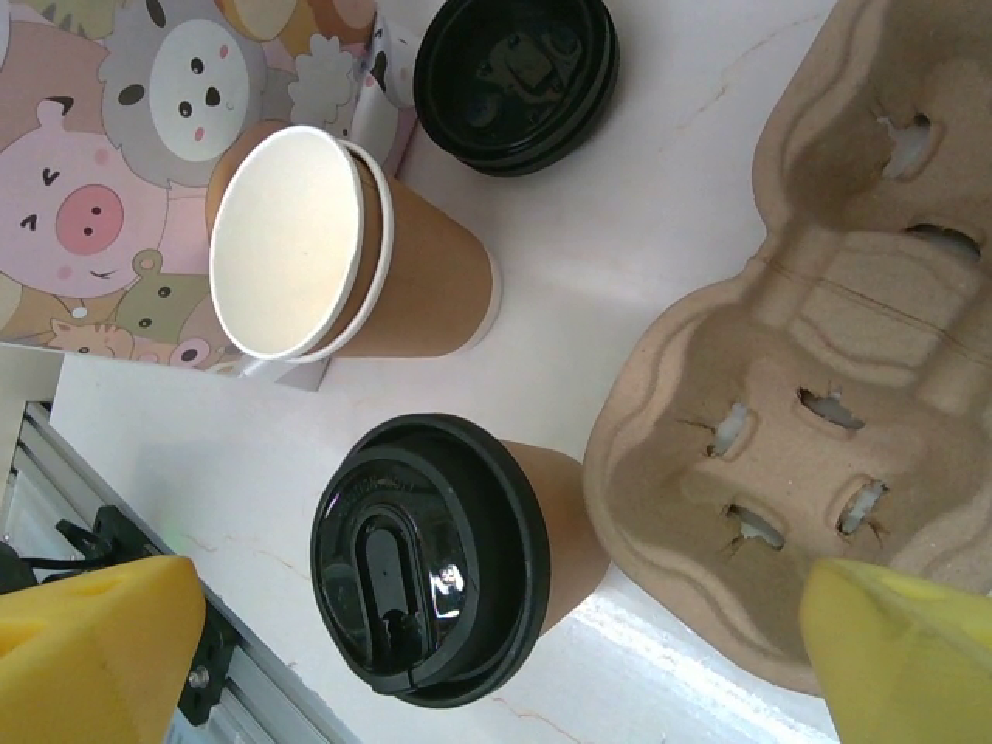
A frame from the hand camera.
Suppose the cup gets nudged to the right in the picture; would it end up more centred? yes
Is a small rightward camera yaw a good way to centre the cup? no
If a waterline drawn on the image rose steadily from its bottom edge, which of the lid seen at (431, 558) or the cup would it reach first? the lid
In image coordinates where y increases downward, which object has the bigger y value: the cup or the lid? the lid
